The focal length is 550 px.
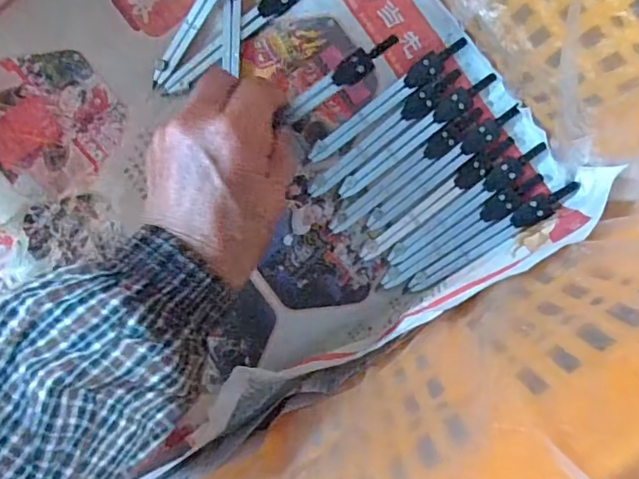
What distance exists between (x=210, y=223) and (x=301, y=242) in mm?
103

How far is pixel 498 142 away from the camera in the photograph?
31.9 cm

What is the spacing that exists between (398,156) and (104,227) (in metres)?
0.186

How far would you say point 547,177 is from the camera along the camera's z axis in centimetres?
31.8

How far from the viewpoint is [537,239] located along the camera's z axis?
28.5 cm

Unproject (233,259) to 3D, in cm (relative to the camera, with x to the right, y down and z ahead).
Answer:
(-3.9, 0.9, 25.2)

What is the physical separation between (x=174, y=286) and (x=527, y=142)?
21.8 cm

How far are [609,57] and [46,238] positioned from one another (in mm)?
325

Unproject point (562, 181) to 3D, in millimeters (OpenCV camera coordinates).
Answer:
(141, -33, 314)

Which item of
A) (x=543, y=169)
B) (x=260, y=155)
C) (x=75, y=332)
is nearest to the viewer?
(x=75, y=332)

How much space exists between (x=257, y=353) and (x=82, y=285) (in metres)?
0.135

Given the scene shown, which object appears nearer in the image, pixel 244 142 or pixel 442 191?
pixel 244 142

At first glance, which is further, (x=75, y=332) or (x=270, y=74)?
(x=270, y=74)

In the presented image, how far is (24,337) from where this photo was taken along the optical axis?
0.744 ft

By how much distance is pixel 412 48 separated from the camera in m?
0.322

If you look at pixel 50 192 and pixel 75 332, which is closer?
pixel 75 332

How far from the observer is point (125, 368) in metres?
0.219

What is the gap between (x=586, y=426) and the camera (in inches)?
5.86

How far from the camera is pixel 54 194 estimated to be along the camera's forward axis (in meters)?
0.342

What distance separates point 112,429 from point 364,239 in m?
0.174

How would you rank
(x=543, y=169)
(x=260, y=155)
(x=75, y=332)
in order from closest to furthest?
(x=75, y=332), (x=260, y=155), (x=543, y=169)

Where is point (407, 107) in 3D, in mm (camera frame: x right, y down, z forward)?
(52, -78, 322)

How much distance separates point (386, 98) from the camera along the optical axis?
32.3 centimetres
